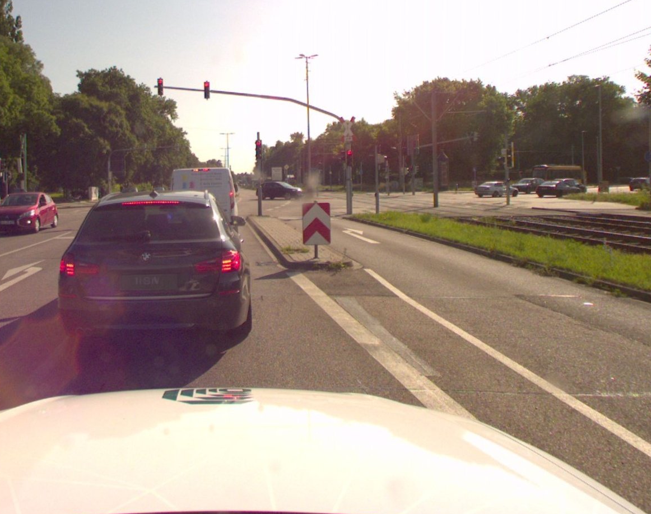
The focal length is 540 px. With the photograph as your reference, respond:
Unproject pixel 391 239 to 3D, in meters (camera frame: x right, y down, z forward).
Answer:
(1.52, -0.49, 15.08)

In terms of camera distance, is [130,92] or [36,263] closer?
[36,263]

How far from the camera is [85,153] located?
167 feet

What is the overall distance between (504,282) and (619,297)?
139 centimetres

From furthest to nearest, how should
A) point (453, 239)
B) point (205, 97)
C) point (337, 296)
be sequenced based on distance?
point (205, 97) → point (453, 239) → point (337, 296)

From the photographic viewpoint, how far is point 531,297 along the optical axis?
820 centimetres

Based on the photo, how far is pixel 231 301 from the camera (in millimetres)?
4696

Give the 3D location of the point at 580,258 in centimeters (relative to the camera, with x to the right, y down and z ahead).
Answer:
(432, -7, 1117)

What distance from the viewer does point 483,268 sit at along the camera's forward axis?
10.6 meters

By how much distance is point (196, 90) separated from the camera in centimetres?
2537

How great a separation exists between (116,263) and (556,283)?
716cm

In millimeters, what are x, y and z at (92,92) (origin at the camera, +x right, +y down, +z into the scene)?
(-27735, -18979, 58426)

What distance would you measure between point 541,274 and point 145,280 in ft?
24.6

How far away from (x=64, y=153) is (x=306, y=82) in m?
26.2

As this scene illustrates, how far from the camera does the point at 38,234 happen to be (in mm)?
16789

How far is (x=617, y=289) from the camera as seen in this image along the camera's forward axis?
8.79m

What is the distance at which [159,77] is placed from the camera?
24657 mm

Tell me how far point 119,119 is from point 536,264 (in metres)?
53.6

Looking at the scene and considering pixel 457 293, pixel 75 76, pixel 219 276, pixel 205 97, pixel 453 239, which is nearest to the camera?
pixel 219 276

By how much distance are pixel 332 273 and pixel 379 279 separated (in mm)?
1480

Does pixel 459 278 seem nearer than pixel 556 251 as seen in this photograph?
Yes

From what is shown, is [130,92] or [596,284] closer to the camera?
[596,284]

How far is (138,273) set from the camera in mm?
4572
